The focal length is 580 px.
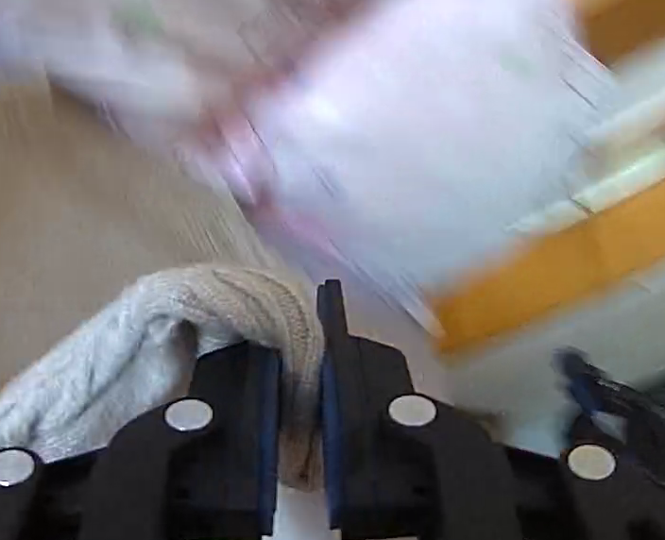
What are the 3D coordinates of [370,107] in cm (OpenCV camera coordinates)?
(3.2, -13.4, 46.7)

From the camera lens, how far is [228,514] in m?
0.074

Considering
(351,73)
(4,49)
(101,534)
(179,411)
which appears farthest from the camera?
(351,73)

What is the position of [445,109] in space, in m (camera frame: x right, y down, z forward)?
(0.101, -0.139, 0.492)

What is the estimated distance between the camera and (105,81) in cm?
30.2

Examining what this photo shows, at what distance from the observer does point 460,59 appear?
0.468 m

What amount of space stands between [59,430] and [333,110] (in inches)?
15.46

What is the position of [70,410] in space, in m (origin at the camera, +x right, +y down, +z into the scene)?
(-0.054, 0.031, 0.111)

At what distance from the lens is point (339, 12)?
408 millimetres

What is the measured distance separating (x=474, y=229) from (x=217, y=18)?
1.443 feet

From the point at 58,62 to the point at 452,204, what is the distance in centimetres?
43.3

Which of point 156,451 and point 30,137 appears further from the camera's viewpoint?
point 30,137

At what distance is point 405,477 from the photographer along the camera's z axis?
3.15 inches

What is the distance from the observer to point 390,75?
0.457 metres

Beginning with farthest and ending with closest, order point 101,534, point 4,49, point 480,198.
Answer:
point 480,198
point 4,49
point 101,534

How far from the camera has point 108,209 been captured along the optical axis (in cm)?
31.9

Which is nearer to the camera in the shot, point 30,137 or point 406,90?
point 30,137

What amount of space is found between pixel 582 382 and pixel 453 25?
311mm

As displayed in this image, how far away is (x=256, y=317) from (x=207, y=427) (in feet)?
0.080

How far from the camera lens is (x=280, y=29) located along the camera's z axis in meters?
0.372

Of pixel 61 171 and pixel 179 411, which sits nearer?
pixel 179 411

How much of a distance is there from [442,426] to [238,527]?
0.032 m

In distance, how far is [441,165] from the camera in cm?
54.3
